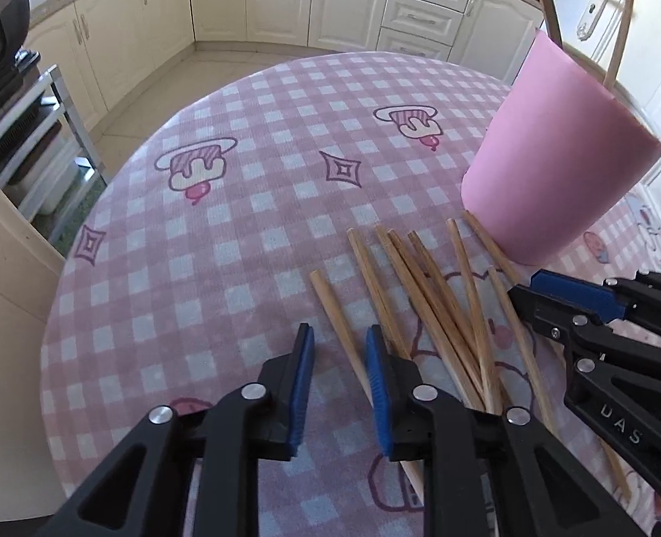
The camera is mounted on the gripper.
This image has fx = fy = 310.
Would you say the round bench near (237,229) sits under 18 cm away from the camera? Yep
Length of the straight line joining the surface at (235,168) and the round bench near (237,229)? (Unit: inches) That's roughly 1.7 in.
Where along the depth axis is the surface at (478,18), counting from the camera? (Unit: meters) The camera is 1.032 m from the surface at (478,18).
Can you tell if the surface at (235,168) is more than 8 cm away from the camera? Yep
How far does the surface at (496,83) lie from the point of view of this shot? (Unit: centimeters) Roughly 25.9 cm from the viewpoint.
